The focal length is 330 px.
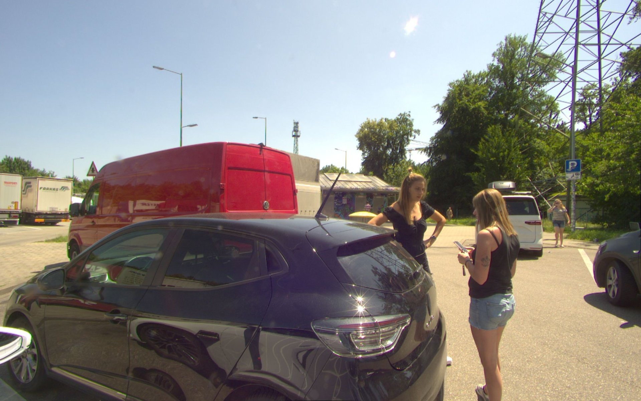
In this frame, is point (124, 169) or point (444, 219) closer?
point (444, 219)

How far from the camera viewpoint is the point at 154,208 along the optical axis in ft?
19.3

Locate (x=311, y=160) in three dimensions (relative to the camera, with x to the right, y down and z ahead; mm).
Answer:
(-271, -1260, 9276)

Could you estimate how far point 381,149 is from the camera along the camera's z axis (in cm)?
6446

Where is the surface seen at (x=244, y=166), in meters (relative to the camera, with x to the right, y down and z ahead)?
(-1.21, -0.61, 5.23)

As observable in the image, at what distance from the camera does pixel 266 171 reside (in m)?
5.58

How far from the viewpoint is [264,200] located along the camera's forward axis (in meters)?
5.50

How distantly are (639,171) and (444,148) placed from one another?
34018 millimetres

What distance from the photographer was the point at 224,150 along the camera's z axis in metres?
5.01

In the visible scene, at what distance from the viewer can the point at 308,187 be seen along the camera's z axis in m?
9.14

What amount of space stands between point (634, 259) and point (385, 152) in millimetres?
60143

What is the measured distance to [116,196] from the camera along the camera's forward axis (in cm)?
683

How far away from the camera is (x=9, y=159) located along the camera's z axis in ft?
218

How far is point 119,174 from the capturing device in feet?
22.7

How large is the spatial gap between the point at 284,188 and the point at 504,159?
31.5m

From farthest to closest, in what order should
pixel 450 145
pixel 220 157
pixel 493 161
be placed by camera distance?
pixel 450 145 → pixel 493 161 → pixel 220 157

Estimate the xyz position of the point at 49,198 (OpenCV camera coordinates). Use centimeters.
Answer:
(-2298, -68, 2778)

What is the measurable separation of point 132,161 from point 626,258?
863 cm

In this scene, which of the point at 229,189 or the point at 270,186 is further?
the point at 270,186

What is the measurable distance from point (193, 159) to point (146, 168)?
1578mm

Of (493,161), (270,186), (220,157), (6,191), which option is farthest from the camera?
(493,161)

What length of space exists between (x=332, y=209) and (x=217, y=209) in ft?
80.8

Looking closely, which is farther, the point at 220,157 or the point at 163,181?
the point at 163,181
